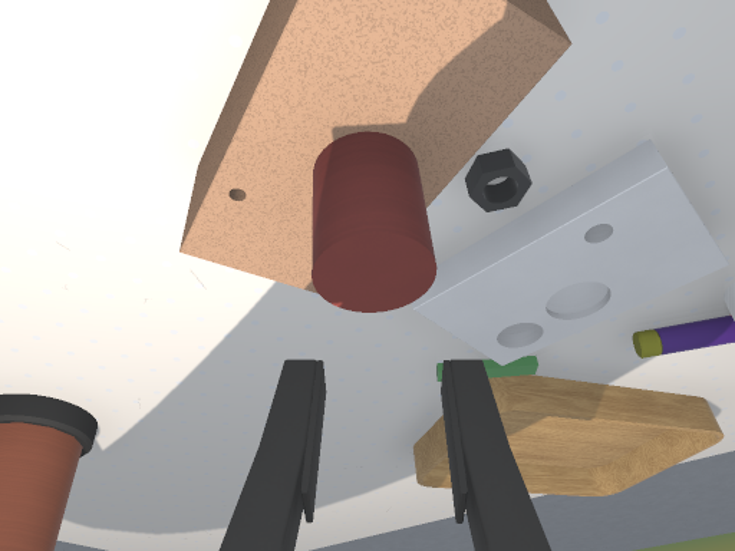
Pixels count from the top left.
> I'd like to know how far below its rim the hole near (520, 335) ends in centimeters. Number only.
1.1
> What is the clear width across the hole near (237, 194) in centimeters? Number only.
0.6
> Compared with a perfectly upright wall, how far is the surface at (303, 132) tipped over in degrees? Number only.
90
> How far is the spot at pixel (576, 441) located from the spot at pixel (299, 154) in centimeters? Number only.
46.1
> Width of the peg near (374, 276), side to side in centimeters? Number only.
3.8
